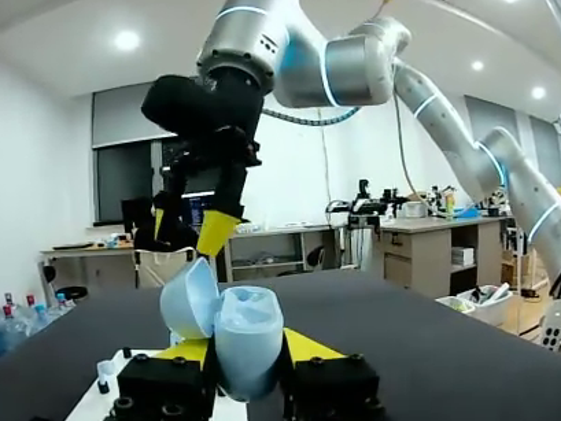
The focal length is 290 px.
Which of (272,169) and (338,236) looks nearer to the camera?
(338,236)

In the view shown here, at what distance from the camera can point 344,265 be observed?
2518 millimetres

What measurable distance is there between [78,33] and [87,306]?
7.408 ft

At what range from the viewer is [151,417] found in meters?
0.057

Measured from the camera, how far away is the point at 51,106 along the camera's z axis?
2159 mm

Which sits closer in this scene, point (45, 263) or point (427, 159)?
point (45, 263)

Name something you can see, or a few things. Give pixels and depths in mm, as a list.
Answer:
- case (246, 344): 91 mm

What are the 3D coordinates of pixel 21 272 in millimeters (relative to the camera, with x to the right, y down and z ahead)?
(-2096, 490, 1607)

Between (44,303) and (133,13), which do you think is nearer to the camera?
(133,13)

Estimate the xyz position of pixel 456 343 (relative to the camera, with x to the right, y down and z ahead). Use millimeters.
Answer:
(215, 153, 272)

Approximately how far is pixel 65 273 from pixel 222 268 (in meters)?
1.661

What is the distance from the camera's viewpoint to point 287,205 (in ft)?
9.593

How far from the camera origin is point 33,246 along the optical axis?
6.011 ft

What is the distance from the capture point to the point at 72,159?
260.4 cm

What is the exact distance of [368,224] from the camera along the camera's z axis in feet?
6.993

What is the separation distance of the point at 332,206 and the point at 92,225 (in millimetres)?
2515

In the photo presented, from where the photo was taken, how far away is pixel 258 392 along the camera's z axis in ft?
0.306

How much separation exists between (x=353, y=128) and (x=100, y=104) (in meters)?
2.909
